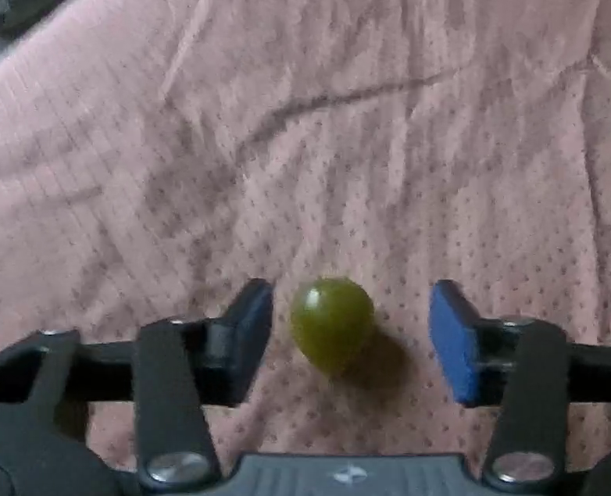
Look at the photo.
How far back from the lens is point (134, 66)?
approximately 0.284 meters
At what distance from the camera does point (209, 220) appear?
approximately 0.226 meters
What's the depth of the small green fruit in this frame? If something is missing from the image, reply "absent".
approximately 0.179 meters
